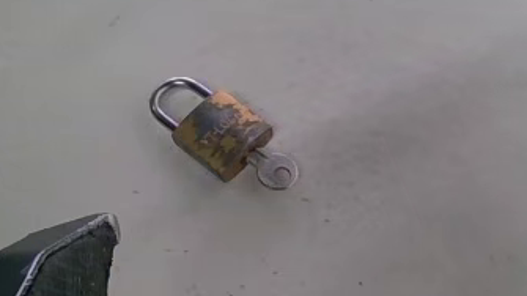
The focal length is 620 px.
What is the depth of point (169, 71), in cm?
22.3
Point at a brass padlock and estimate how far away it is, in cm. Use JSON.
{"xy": [222, 133], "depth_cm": 19.4}
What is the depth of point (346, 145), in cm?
20.4
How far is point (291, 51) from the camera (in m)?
0.223
